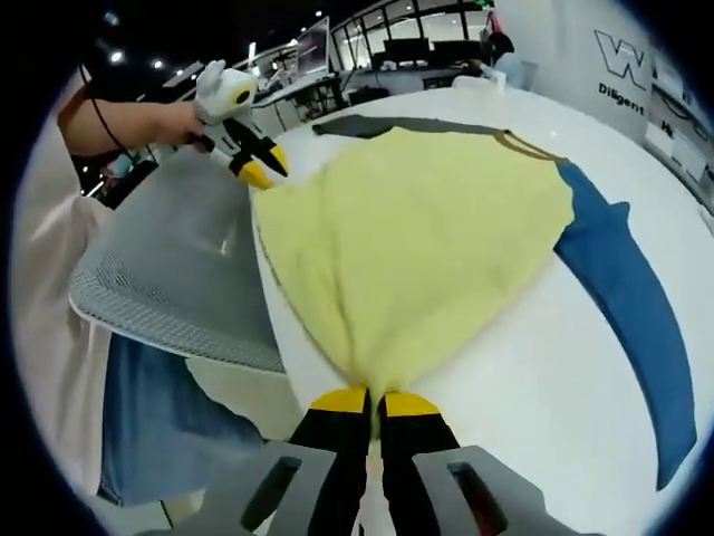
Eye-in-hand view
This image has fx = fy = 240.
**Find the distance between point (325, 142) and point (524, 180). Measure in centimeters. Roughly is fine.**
Approximately 37 cm.

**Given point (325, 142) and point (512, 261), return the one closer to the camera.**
Point (512, 261), it seems.

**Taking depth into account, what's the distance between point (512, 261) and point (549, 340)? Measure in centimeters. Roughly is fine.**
Estimated: 6 cm.

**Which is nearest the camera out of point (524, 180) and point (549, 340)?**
Point (549, 340) is closer to the camera.

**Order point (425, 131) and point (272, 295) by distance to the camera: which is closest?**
Point (272, 295).

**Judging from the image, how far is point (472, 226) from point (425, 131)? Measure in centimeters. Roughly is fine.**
Best guess: 26 cm.

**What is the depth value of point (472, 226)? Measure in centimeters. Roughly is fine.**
It's 19 cm away.

